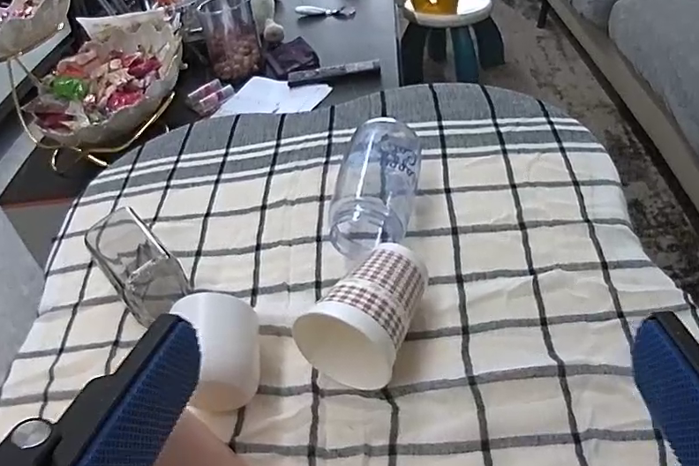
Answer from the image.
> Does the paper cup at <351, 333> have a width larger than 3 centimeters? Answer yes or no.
yes
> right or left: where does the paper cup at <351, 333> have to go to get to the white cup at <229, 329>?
left
